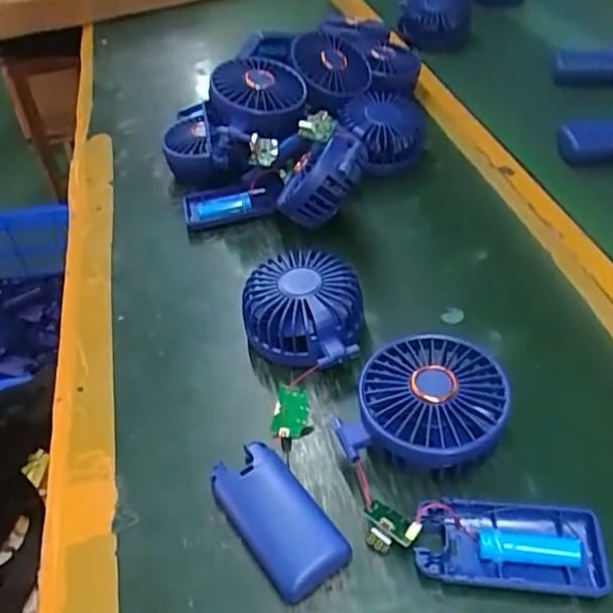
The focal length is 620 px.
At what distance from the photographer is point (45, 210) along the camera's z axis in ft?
4.118

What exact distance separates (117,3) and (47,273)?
575 millimetres

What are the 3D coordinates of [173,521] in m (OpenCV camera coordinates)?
(-0.078, 0.127, 0.366)

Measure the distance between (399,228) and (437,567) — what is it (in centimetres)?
31.7

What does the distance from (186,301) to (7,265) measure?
98.1 cm

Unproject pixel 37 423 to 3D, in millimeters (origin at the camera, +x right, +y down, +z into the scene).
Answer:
(-283, 124, 652)

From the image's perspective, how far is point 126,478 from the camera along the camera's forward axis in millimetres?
385

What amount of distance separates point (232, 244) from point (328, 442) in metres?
0.235

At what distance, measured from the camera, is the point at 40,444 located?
0.659m

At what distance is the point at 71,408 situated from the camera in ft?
1.436

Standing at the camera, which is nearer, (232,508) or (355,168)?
(232,508)

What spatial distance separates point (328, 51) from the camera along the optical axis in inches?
24.89

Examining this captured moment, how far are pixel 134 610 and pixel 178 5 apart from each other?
101.3 centimetres

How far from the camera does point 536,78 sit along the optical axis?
918 millimetres

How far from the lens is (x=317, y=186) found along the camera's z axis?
0.499 m

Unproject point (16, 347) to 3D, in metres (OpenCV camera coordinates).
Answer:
(-0.566, 0.080, 1.209)

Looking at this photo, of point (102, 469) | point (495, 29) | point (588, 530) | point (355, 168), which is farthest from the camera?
point (495, 29)

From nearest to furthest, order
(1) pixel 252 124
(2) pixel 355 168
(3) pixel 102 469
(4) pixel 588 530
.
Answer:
(4) pixel 588 530 < (3) pixel 102 469 < (2) pixel 355 168 < (1) pixel 252 124

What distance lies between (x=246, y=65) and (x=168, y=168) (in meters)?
0.136

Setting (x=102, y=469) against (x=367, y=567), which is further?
(x=102, y=469)

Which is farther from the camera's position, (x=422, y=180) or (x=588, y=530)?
(x=422, y=180)

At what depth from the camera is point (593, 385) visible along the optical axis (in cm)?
40.3

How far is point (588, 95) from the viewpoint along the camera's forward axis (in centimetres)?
76.6
